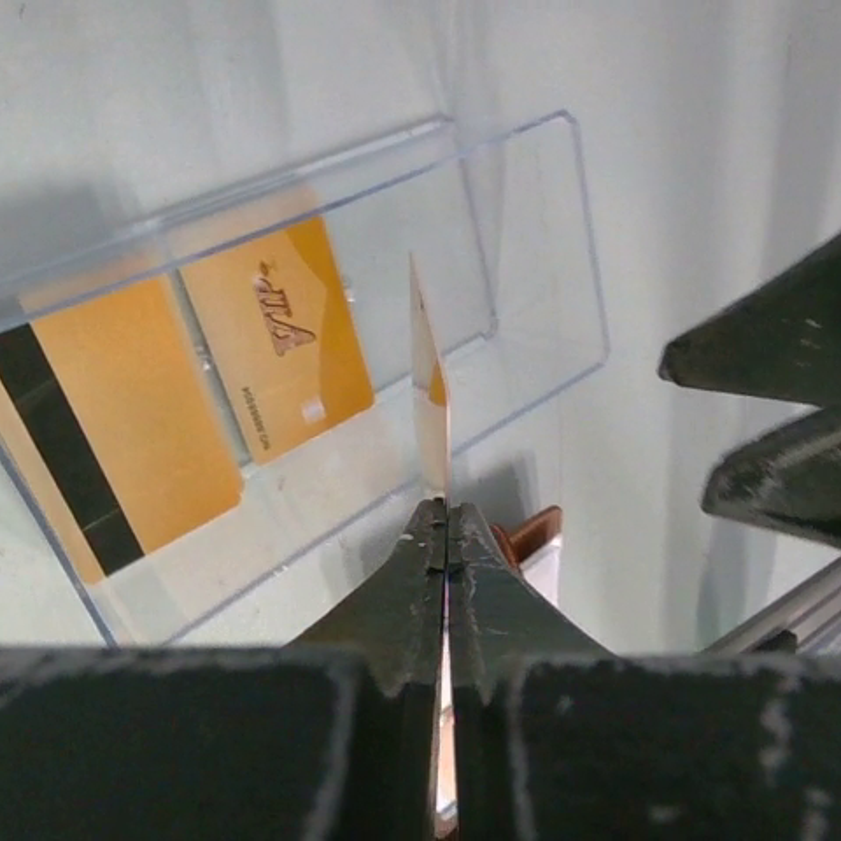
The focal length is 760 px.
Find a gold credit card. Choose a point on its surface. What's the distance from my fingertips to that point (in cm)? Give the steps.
Where the fingertips would meet: at (449, 518), depth ≈ 14.9 cm
Gold credit card: at (268, 302), depth ≈ 25.8 cm
Ahead = object depth − fingertip depth = 25.8 − 14.9 = 10.9 cm
Right of the fingertips ≈ -6.3 cm
Down from the fingertips ≈ -6.0 cm
Total distance = √(ahead² + right² + down²) = √(10.9² + (-6.3)² + (-6.0)²) = 13.9 cm
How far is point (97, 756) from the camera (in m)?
0.03
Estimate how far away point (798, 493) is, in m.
0.16
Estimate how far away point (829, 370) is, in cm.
23.4
